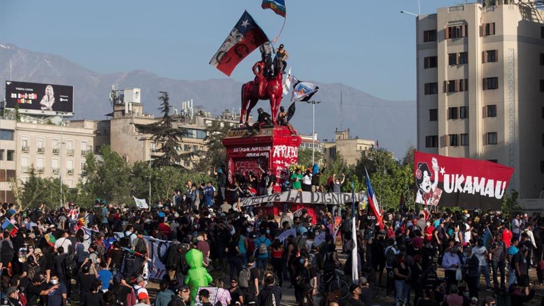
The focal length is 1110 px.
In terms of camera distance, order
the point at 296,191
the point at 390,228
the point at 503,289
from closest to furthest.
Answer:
the point at 503,289, the point at 390,228, the point at 296,191

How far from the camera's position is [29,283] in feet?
79.5

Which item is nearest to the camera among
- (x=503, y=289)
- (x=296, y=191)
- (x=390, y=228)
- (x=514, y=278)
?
(x=503, y=289)

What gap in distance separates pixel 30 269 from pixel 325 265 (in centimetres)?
707

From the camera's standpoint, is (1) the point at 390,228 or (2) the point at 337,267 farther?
(1) the point at 390,228

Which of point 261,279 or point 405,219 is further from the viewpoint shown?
point 405,219

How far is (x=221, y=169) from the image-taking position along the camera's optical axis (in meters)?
47.1

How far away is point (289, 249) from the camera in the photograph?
29.0 m

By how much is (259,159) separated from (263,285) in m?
22.0

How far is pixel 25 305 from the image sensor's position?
2394cm

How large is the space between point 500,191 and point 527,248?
1360 cm

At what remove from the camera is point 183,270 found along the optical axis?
2653 centimetres

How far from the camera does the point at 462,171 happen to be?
43906 millimetres

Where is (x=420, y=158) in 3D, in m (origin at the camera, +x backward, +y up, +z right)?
(-42.03, -0.21, 5.66)

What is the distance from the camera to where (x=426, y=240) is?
100 feet

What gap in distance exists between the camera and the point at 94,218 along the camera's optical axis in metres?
40.8

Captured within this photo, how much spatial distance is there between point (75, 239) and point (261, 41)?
2129 centimetres

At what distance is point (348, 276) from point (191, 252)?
15.0 feet

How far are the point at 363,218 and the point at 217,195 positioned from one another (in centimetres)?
1229

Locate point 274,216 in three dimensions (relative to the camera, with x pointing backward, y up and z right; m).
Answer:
(-39.69, -2.26, 0.07)

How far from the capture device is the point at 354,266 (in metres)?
26.0

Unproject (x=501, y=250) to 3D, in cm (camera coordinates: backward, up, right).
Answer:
(-3094, -272, 641)

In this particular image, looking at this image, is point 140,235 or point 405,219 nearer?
point 140,235
